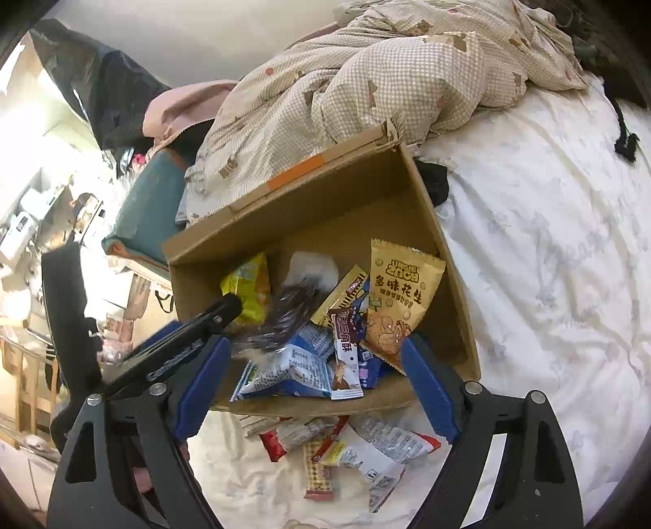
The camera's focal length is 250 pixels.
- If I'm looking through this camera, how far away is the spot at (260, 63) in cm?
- about 108.1 centimeters
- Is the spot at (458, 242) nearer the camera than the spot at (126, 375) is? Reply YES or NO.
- NO
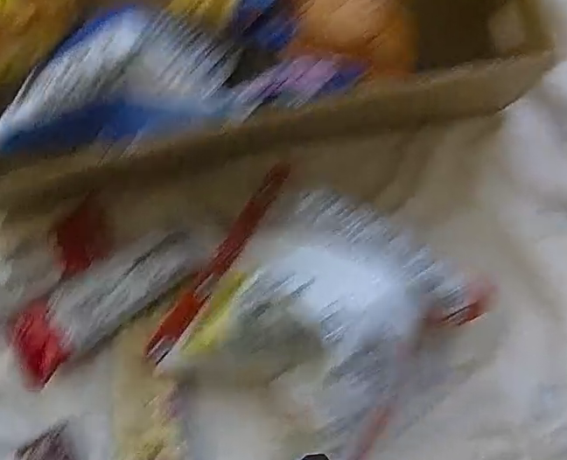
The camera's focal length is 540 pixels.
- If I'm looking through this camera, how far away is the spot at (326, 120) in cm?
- about 19.2 centimeters
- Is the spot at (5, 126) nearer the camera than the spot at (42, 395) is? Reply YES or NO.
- YES
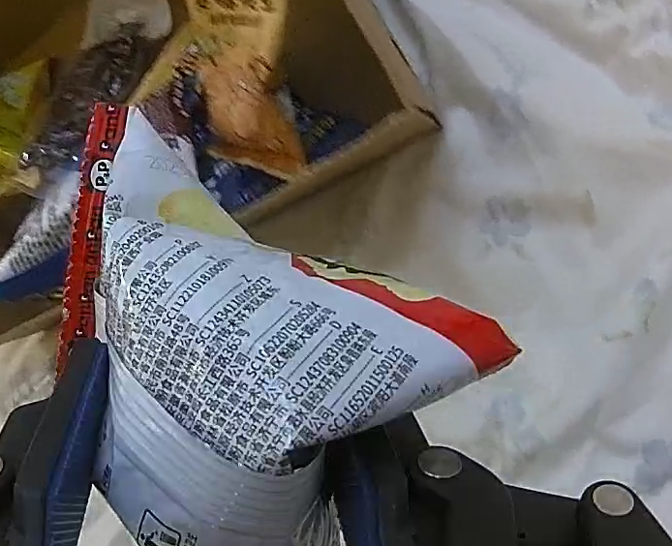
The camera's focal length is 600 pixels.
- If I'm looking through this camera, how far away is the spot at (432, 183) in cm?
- about 26.2 centimeters
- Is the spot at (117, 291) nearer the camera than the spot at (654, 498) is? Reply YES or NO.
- YES
